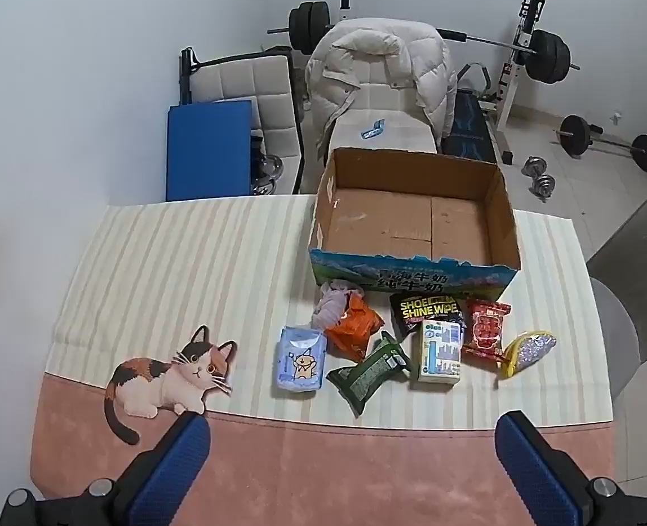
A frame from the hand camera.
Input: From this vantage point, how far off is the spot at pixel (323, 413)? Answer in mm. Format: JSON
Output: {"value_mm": 470}
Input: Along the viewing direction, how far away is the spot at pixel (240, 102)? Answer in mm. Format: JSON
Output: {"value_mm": 1022}
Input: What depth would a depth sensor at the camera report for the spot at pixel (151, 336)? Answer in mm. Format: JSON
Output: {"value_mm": 564}
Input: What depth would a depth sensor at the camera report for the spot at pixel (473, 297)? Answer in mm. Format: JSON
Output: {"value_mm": 530}
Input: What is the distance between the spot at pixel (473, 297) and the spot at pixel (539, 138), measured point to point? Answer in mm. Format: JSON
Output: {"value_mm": 1939}
